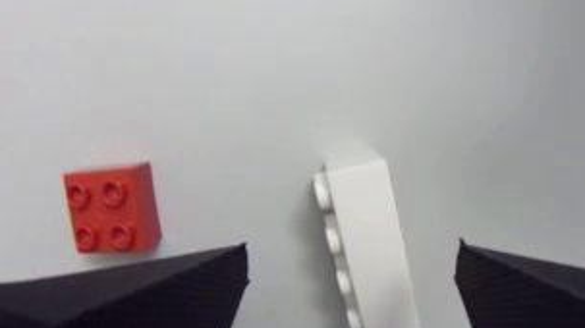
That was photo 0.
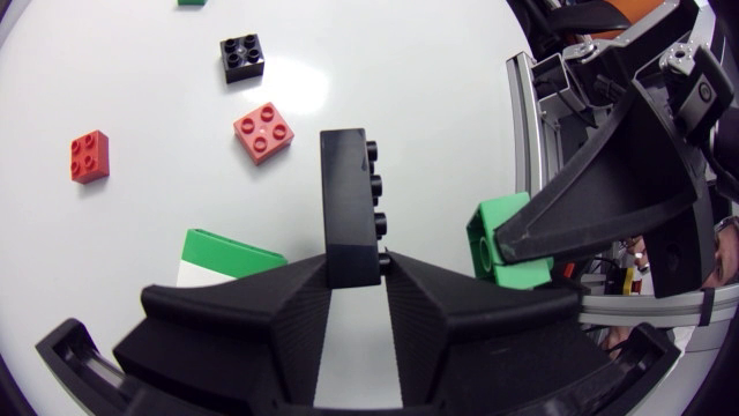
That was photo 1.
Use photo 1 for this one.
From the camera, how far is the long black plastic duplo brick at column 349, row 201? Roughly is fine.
Approximately 0.11 metres.
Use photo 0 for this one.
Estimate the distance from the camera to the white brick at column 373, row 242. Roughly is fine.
0.15 metres from the camera.
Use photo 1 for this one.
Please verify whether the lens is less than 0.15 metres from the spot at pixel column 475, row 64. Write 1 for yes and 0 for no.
0
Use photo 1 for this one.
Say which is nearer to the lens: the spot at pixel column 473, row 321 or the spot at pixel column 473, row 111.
It's the spot at pixel column 473, row 321.
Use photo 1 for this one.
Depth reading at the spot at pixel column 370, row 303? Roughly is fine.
That's 0.19 metres.
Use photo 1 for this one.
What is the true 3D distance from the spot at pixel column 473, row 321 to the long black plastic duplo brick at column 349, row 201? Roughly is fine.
Looks like 0.08 metres.
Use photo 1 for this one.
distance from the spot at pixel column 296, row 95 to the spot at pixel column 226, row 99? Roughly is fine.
Roughly 0.06 metres.
